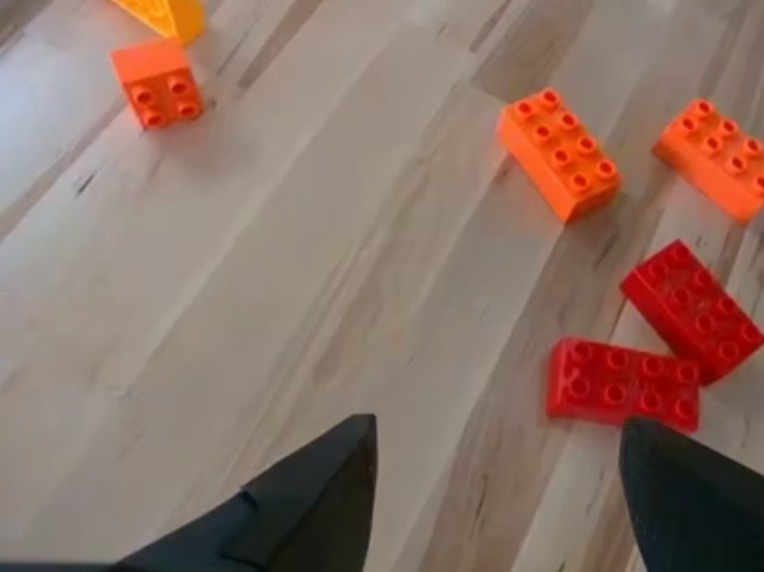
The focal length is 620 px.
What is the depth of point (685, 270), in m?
0.293
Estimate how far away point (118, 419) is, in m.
0.257
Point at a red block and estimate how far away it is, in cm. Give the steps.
Location: (679, 297)
Edge pixels: (647, 260), (737, 364)
Apparent size = √((737 − 647)² + (364 − 260)²) = 138 px
True size ≈ 6.2 cm
Depth = focal length × true size ÷ apparent size = 620 × 6.2 ÷ 138 = 27.9 cm
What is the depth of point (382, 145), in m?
0.319
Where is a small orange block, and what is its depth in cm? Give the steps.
Location: (548, 141)
Edge pixels: (518, 102), (598, 206)
Apparent size = √((598 − 518)² + (206 − 102)²) = 131 px
True size ≈ 6.7 cm
Depth = focal length × true size ÷ apparent size = 620 × 6.7 ÷ 131 = 31.7 cm
